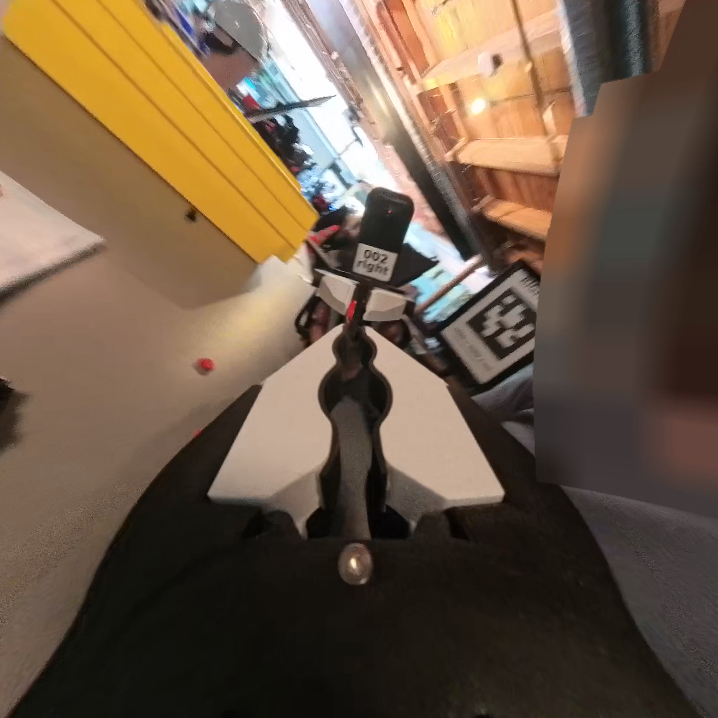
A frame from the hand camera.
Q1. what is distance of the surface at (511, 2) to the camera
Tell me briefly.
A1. Depth: 2762mm.

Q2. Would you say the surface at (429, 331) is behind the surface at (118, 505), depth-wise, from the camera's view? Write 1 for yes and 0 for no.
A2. 1

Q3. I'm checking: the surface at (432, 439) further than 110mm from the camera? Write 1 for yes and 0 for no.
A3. 0

